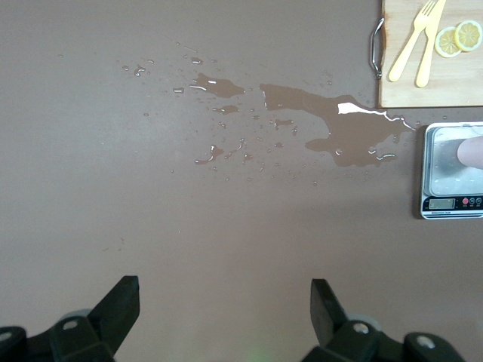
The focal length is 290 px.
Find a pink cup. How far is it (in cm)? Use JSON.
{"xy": [472, 151], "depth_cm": 54.5}
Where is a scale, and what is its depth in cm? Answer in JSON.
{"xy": [445, 170], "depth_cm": 59.1}
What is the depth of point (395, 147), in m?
0.62
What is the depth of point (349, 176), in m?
0.63
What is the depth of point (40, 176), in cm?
62.1
